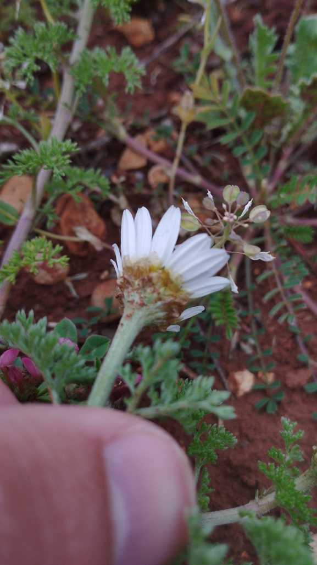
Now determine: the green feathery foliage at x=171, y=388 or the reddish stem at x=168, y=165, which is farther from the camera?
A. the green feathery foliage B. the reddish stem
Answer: B
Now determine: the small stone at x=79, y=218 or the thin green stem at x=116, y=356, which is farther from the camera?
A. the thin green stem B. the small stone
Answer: B
